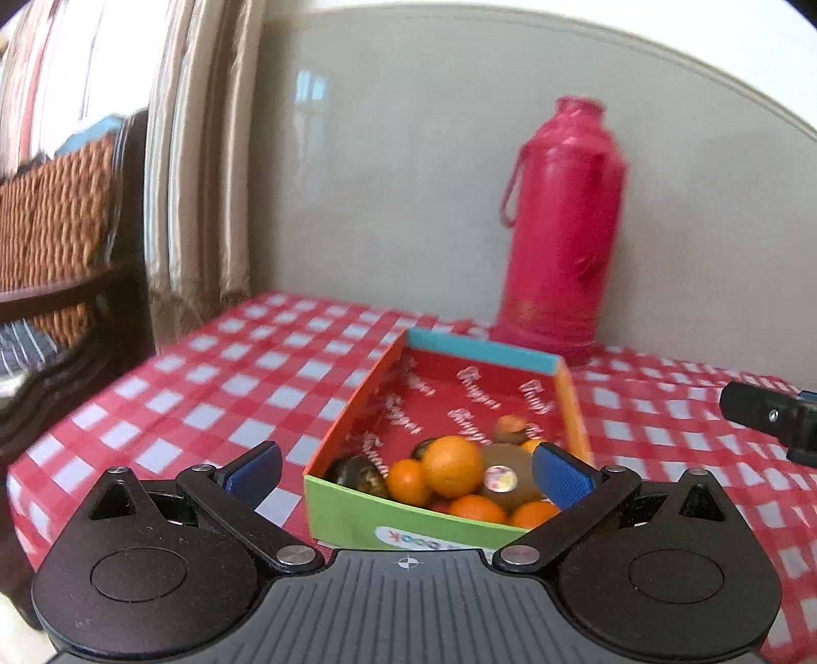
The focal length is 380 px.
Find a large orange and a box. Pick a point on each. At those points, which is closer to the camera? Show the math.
Large orange: at (452, 462), depth: about 21.9 cm
Box: at (432, 383), depth: about 40.3 cm
Comparison: 21.9 < 40.3
Answer: large orange
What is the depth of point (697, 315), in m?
0.530
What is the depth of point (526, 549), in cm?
6.1
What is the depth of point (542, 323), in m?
0.459
